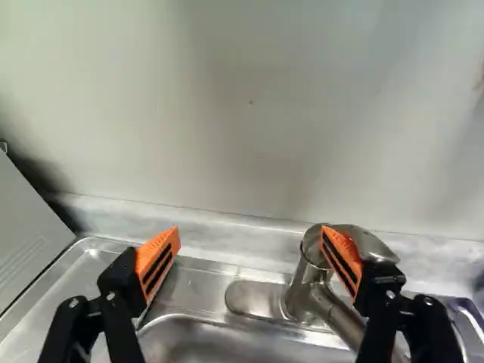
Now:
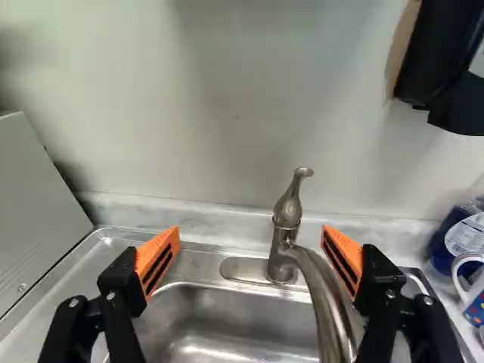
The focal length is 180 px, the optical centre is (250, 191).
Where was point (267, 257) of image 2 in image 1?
[284, 282]
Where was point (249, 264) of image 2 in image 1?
[261, 292]
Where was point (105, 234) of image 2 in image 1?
[90, 245]
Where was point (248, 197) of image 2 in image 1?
[262, 207]
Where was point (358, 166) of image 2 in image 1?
[418, 174]
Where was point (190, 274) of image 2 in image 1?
[188, 304]
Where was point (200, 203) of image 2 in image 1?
[201, 212]
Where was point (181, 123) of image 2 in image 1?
[173, 110]
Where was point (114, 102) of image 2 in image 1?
[81, 80]
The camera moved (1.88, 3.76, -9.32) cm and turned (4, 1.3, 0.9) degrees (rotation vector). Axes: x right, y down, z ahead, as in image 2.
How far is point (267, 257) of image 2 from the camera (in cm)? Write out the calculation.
Match in image 1: (284, 282)
Lens distortion: small
With the camera's turn undone = (284, 282) rotated by (-4, -1.3, -0.9) degrees = (283, 297)
Parallax in y = 297 - 257 = 40 px
Pixels from centre = 297 - 191 = 106 px
Depth = (focal length * move down - pixels from centre * move ahead) / parallax = (180 * 3.76 - 106 * (-9.32)) / 40 = (676.8 - (-987.92)) / 40 = 1664.72 / 40 = 41.6 cm
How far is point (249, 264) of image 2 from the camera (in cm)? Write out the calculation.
Match in image 1: (261, 292)
Lens distortion: small
With the camera's turn undone = (261, 292) rotated by (-4, -1.3, -0.9) degrees = (259, 309)
Parallax in y = 309 - 264 = 45 px
Pixels from centre = 309 - 191 = 118 px
Depth = (focal length * move down - pixels from centre * move ahead) / parallax = (180 * 3.76 - 118 * (-9.32)) / 45 = (676.8 - (-1099.76)) / 45 = 1776.56 / 45 = 39.5 cm
